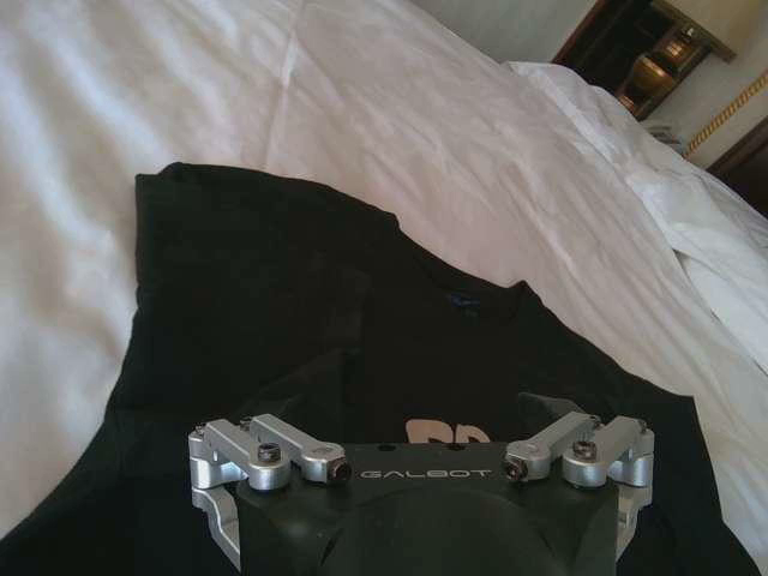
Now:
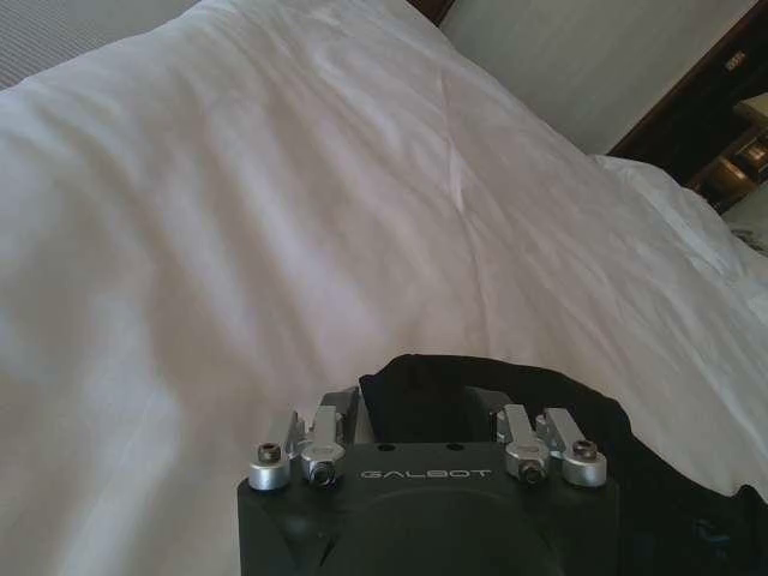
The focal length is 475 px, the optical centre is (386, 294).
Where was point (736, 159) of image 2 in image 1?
[655, 56]
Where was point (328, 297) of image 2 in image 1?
[122, 131]
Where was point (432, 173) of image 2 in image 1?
[265, 58]
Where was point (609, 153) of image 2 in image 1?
[549, 66]
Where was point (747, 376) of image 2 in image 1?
[584, 225]
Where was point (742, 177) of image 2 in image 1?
[662, 74]
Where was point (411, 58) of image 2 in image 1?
out of view
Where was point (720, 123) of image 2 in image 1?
[652, 24]
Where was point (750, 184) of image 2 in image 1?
[670, 81]
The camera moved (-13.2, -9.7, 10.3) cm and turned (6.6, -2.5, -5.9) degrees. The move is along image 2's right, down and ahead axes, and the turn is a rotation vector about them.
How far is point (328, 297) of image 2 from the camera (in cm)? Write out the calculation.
In image 1: (122, 131)
Lens distortion: small
Without the rotation = (122, 131) rotated by (-6.6, 2.5, 5.9) degrees = (171, 169)
Shift in x = 171 - 328 = -157 px
Pixels from centre = 171 - 386 = -215 px
Depth = (focal length * move right - pixels from centre * move ahead) / shift = (475 * (-13.2) - (-215) * 10.3) / (-157) = (-6270 - (-2214.5)) / (-157) = -4055.5 / (-157) = 25.8 cm
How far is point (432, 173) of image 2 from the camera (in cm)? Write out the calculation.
In image 1: (265, 58)
Lens distortion: small
Without the rotation = (265, 58) rotated by (-6.6, 2.5, 5.9) degrees = (313, 115)
Shift in x = 313 - 432 = -119 px
Pixels from centre = 313 - 386 = -73 px
Depth = (focal length * move right - pixels from centre * move ahead) / shift = (475 * (-13.2) - (-73) * 10.3) / (-119) = (-6270 - (-751.9)) / (-119) = -5518.1 / (-119) = 46.4 cm
